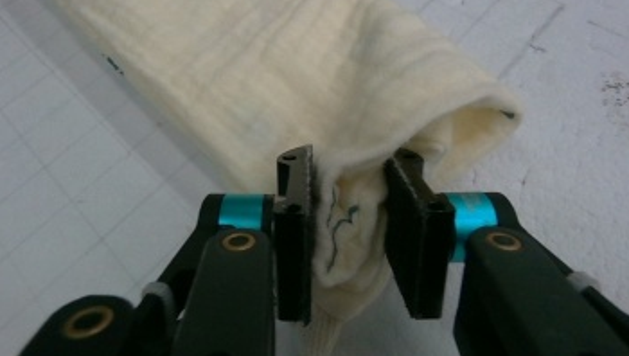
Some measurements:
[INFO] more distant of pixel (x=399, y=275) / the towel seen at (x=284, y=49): The towel seen at (x=284, y=49).
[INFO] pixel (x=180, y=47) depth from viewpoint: 13.1 centimeters.
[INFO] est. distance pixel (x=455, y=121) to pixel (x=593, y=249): 4.9 centimeters.
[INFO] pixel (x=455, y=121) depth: 10.2 centimeters.
